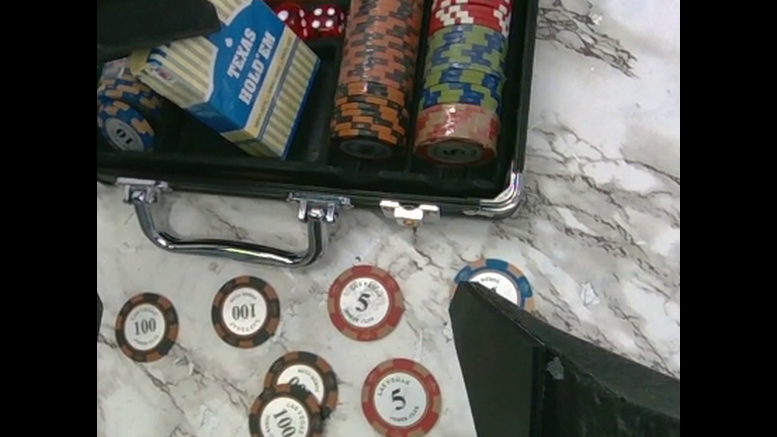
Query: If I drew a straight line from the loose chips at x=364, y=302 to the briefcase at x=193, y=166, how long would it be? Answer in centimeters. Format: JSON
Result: {"estimate_cm": 11.7}
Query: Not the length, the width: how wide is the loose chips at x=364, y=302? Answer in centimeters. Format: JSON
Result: {"estimate_cm": 3.9}
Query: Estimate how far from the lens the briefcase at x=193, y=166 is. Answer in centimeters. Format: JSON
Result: {"estimate_cm": 32.9}
